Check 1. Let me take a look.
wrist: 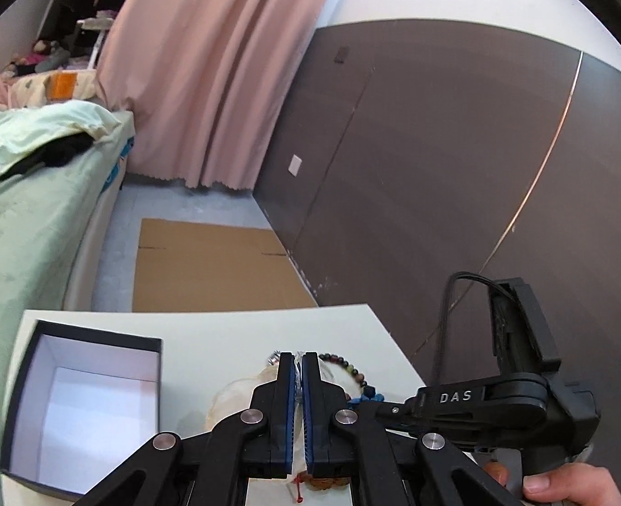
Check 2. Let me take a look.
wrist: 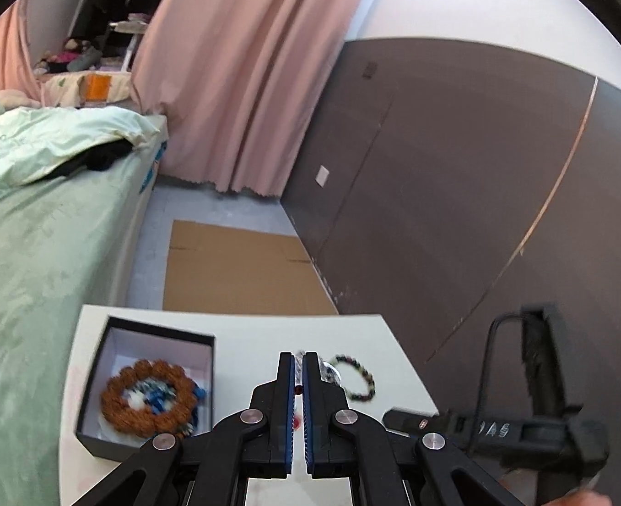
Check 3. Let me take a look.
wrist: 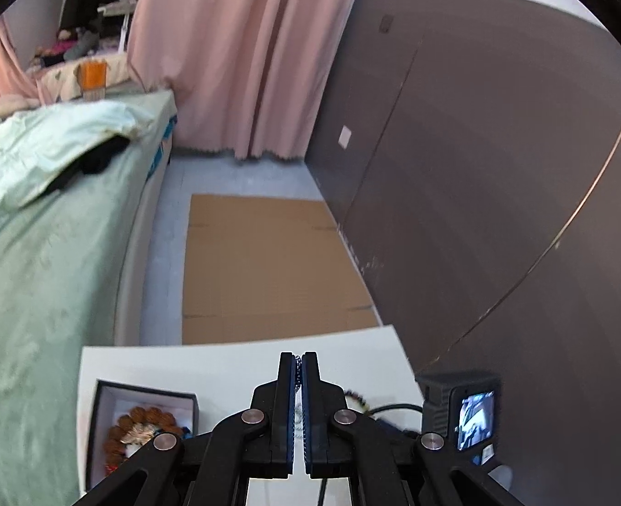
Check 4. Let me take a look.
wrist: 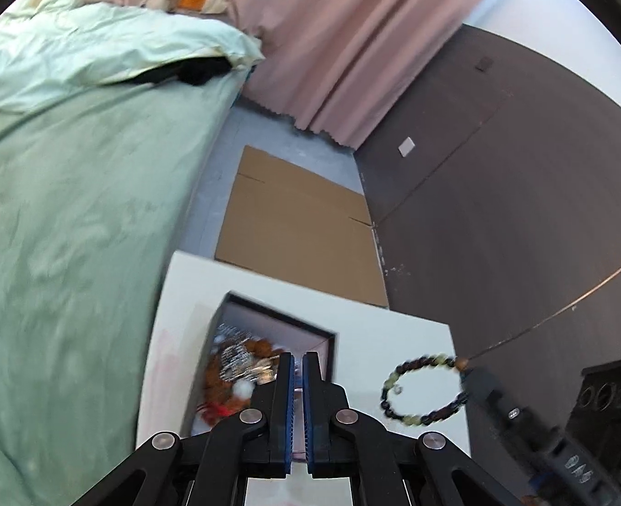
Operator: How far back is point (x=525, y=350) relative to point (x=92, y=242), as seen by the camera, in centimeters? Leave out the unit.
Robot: 31.5
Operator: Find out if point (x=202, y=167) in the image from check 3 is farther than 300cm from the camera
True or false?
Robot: false
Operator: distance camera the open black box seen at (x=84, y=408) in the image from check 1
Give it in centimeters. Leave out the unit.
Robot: 13.2
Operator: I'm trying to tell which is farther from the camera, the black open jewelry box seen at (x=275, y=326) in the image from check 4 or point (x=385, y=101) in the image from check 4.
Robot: point (x=385, y=101) in the image from check 4
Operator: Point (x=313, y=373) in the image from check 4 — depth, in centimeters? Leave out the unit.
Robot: 9.6
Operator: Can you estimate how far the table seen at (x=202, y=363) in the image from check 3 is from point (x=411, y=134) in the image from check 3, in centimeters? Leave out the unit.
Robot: 86.8
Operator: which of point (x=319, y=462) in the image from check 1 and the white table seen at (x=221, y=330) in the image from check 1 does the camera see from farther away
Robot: white table seen at (x=221, y=330) in the image from check 1
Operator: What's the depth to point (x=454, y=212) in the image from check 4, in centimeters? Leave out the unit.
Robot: 89.4
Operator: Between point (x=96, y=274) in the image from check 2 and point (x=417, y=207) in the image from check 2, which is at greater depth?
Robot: point (x=417, y=207) in the image from check 2
